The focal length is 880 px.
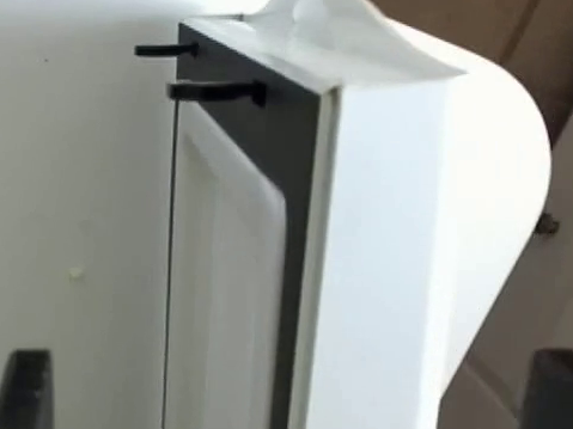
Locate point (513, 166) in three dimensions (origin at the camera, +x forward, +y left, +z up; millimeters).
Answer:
(542, -127, 26)

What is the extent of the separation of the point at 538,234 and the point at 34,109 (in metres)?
0.92

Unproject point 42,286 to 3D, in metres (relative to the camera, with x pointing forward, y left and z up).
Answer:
(0.512, 0.146, -0.043)

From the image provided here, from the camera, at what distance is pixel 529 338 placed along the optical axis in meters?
1.20

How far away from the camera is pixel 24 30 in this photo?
467 millimetres

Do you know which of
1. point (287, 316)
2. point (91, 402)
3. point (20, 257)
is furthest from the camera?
point (91, 402)

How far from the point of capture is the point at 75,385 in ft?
1.76

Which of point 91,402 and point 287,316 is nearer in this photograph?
point 287,316

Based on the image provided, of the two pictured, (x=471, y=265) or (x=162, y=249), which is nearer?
(x=162, y=249)

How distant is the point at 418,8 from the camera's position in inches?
49.47

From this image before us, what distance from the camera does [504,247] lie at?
574 mm

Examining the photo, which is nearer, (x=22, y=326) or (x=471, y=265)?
(x=22, y=326)

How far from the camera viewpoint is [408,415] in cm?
23.4

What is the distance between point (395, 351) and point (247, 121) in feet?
0.30

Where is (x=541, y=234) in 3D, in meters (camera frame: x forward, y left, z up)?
(1.264, -0.332, -0.031)

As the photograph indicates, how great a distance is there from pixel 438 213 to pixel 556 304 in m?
1.01

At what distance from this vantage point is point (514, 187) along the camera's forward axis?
1.800ft

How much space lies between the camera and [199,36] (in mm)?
393

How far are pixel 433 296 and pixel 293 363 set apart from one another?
1.49 inches

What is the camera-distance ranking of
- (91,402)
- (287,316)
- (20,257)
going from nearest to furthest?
(287,316), (20,257), (91,402)

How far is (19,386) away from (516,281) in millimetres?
1193

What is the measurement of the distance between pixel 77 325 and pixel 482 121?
263 millimetres

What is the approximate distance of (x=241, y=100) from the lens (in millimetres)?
286
